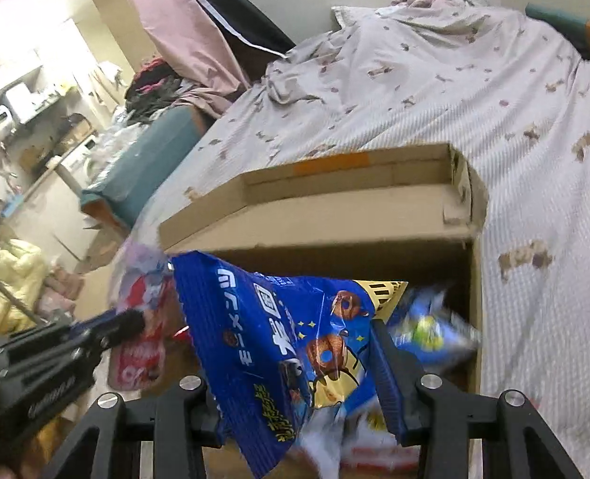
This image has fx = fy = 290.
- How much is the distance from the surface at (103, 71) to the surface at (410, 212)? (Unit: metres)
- 3.221 m
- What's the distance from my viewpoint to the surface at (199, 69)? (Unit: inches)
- 32.0 in
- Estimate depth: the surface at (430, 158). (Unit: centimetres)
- 30.0 cm
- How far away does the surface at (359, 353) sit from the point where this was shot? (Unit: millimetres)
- 106 mm
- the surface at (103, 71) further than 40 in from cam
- yep
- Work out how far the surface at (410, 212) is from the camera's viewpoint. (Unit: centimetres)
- 21.8 cm
